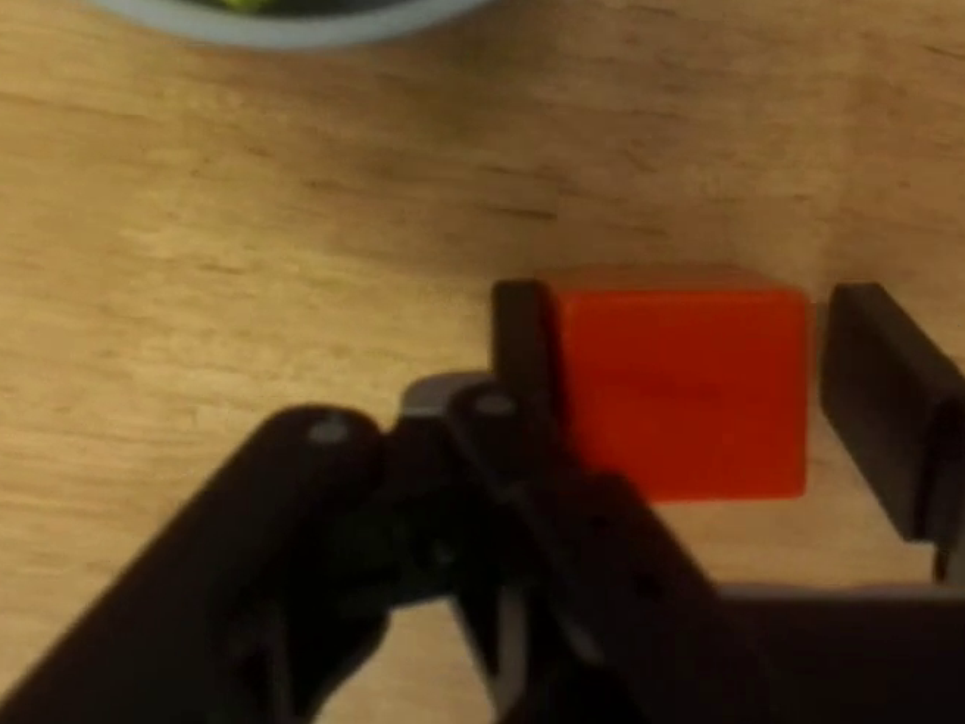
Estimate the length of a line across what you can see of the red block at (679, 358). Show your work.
True size: about 3.0 cm
Opposite edges: (679, 277), (681, 501)
Size in the image = sqrt((681 - 679)^2 + (501 - 277)^2) = 224 px
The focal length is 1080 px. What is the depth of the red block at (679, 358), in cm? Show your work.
Depth = focal length * true size / size in the image = 1080 * 3.0 / 224 = 14.5 cm
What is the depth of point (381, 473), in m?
0.117
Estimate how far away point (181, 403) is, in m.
0.170
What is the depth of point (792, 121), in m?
0.172
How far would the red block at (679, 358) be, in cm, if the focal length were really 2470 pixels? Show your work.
Depth = focal length * true size / size in the image = 2470 * 3.0 / 224 = 33.1 cm
